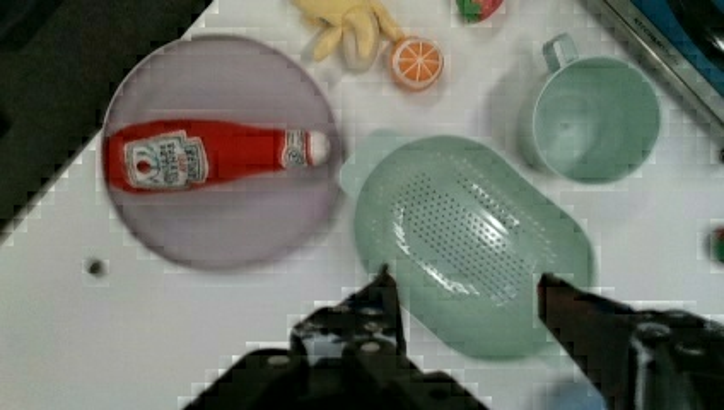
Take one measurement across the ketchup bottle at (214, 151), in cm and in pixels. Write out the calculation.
True size: about 22.5 cm
Edges: (106, 161), (327, 141)
Apparent size = sqrt((327 - 106)^2 + (161 - 141)^2) = 222 px
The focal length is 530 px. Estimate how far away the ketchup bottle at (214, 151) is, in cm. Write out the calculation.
Depth = focal length * true size / apparent size = 530 * 22.5 / 222 = 53.7 cm
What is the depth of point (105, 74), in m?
1.300
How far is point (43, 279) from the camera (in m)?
0.576
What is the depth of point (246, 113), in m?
0.576
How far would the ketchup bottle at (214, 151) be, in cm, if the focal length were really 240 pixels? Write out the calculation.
Depth = focal length * true size / apparent size = 240 * 22.5 / 222 = 24.3 cm
